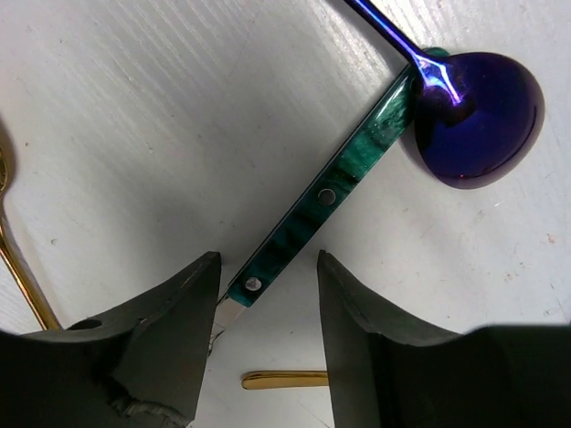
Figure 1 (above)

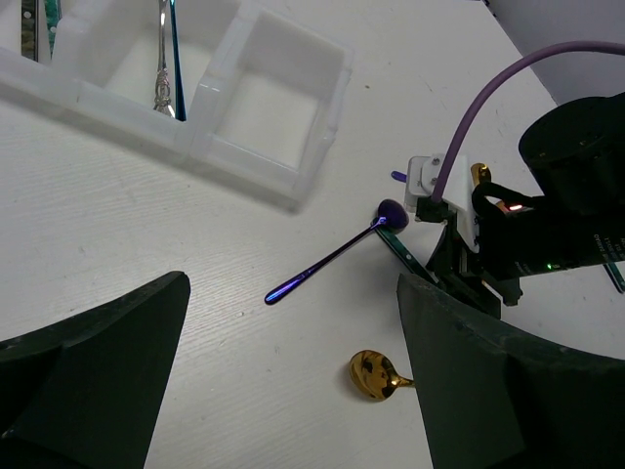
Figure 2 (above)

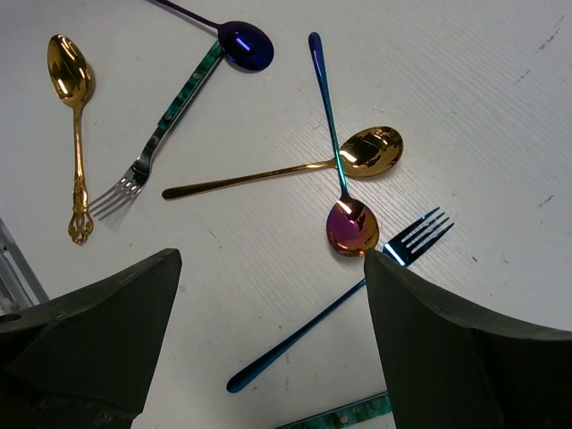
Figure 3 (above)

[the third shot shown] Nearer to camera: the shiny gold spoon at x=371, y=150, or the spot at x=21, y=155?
the shiny gold spoon at x=371, y=150
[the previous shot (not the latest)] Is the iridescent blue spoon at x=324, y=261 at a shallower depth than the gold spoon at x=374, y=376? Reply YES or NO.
NO
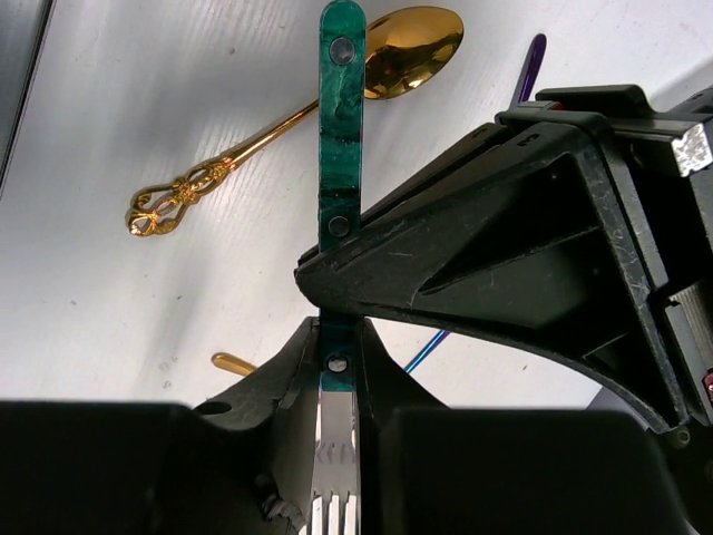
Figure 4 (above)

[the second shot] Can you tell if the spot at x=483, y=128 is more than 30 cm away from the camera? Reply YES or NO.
YES
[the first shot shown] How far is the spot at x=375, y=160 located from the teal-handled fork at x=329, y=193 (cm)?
1.9 cm
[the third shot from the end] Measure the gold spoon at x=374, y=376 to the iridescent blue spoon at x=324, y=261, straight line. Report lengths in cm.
12.1 cm
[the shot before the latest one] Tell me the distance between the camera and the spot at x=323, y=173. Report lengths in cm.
29.5 cm
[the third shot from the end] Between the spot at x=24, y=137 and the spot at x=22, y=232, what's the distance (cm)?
9.5 cm
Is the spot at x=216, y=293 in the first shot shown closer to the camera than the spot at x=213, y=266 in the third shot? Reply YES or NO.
YES
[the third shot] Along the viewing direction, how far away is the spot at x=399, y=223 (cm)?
27.7 cm
